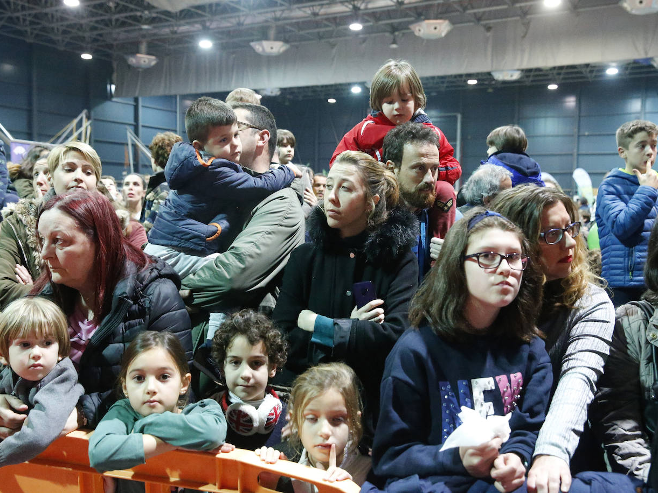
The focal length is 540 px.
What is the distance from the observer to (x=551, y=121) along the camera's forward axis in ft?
61.7

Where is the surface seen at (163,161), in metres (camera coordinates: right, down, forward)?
(-1.22, -0.63, 3.98)

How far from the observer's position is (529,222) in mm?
1715

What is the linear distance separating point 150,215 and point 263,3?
11.3 meters

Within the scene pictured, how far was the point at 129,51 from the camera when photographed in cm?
1708

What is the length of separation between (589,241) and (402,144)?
146 inches

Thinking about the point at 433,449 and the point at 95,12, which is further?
the point at 95,12

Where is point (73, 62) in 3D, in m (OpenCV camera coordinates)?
(-8.11, -5.86, 17.06)

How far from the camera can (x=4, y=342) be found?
1669 mm

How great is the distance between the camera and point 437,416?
1495 mm

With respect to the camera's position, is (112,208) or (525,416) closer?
(525,416)

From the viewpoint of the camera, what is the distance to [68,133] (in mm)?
15940

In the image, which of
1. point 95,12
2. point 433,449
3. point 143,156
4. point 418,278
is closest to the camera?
point 433,449

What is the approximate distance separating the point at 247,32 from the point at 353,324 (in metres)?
16.0

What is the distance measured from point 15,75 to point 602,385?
17.8 meters

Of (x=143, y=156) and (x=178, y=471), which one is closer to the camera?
(x=178, y=471)

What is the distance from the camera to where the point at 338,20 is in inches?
561

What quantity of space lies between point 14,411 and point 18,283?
3.13 ft

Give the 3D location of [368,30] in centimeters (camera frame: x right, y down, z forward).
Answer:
(107, -579, 1459)

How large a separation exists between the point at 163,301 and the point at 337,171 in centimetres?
78

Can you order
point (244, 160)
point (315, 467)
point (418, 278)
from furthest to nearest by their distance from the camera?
point (244, 160), point (418, 278), point (315, 467)

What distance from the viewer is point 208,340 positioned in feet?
7.23

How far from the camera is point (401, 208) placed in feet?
6.62
